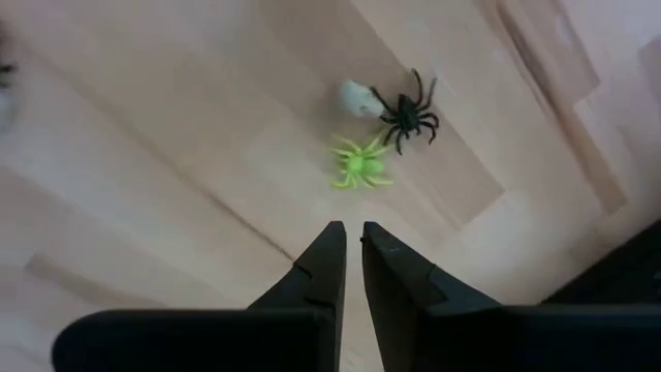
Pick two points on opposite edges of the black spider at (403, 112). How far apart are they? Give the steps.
Real size ≈ 2.1 cm
Endpoints: (380, 118), (430, 106)
Size in pixels = √((430 - 380)² + (118 - 106)²) = 51 px
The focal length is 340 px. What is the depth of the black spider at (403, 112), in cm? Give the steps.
Depth = focal length · real size / size in pixels = 340 · 2.1 / 51 = 14.0 cm
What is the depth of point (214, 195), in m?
0.144
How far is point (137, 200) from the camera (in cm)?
14.1
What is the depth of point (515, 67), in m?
0.135
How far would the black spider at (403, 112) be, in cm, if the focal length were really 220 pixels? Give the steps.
Depth = focal length · real size / size in pixels = 220 · 2.1 / 51 = 9.1 cm
